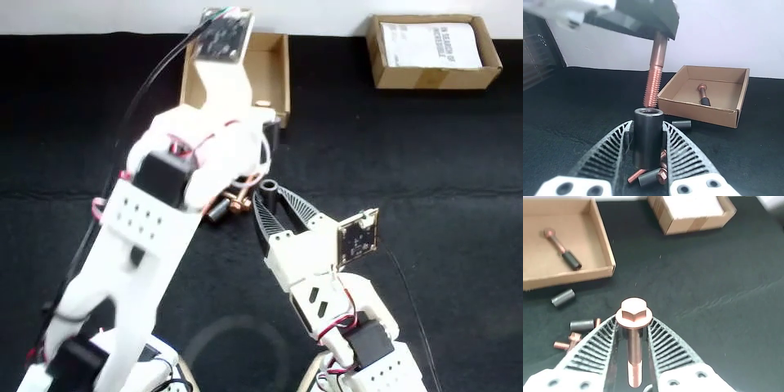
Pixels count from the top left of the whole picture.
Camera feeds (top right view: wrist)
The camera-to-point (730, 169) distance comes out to 257 millimetres.
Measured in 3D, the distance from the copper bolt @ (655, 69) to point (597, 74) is 544 millimetres.
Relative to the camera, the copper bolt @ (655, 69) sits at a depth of 119 millimetres.
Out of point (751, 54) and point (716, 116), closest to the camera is point (716, 116).
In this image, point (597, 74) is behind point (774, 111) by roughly 287 millimetres.
